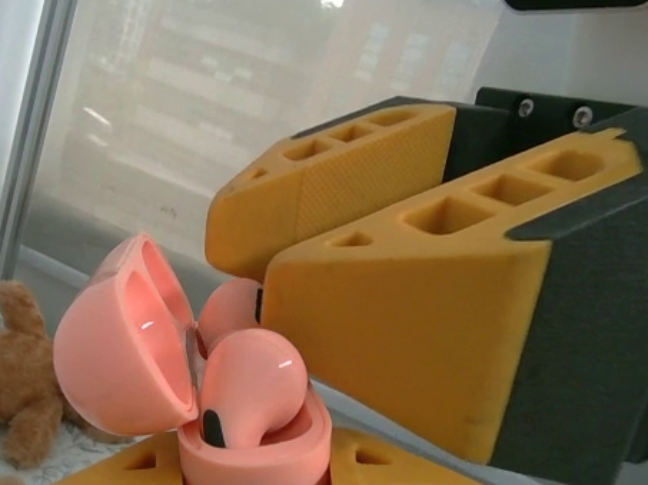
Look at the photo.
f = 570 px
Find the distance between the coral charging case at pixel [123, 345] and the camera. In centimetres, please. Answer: Estimated at 6.7 centimetres.
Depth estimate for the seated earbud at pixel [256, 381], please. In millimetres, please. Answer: The seated earbud at pixel [256, 381] sits about 74 millimetres away.
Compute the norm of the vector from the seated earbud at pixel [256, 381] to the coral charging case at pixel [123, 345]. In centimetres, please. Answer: Straight line: 1.9 centimetres.
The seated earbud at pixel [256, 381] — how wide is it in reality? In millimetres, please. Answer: 14 millimetres wide.
